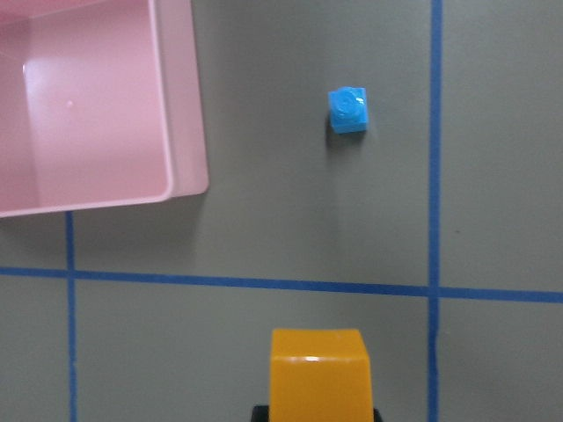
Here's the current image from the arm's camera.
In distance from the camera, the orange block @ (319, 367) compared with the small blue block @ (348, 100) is closer.
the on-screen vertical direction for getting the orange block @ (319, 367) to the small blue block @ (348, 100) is up
